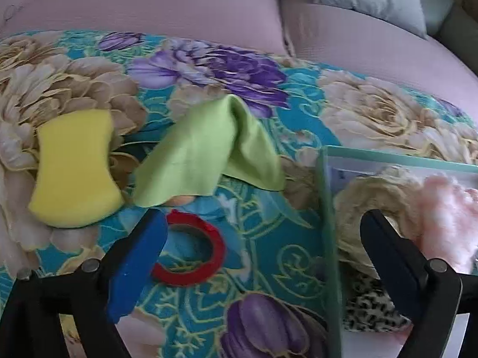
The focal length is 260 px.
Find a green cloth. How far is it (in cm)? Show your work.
Position in the image: (217, 139)
Edges: (198, 105), (210, 195)
Size in the image = √((210 − 198)² + (195 − 105)²) = 91 px
True size ≈ 7.0 cm
Distance = focal length × true size ÷ size in the image = 260 × 7.0 ÷ 91 = 20.0 cm
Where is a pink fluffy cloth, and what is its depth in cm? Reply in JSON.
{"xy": [447, 223], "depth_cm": 14.8}
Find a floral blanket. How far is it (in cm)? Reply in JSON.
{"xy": [245, 332], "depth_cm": 14.2}
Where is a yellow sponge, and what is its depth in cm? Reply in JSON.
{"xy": [76, 192], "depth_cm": 14.6}
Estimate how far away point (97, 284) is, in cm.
6.0
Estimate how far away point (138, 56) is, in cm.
31.0
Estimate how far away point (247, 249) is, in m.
0.183
